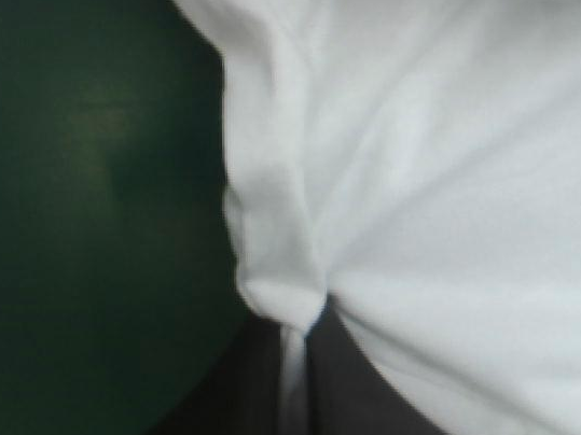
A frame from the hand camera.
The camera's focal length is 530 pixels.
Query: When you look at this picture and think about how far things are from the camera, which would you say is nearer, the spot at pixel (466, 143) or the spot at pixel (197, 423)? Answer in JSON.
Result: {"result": "spot at pixel (197, 423)"}
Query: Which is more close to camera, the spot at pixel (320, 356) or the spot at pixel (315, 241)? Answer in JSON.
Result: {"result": "spot at pixel (320, 356)"}
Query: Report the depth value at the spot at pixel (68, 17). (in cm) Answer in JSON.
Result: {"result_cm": 10.3}
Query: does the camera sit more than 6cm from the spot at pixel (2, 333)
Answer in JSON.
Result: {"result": true}
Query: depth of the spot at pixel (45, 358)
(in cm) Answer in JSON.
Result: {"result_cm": 14.3}
